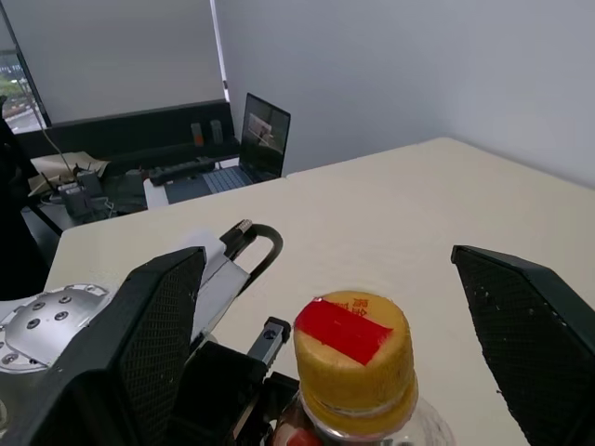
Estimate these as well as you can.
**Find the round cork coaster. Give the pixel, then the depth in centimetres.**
not visible

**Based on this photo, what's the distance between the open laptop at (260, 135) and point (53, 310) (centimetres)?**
90.0cm

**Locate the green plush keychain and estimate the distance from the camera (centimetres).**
not found

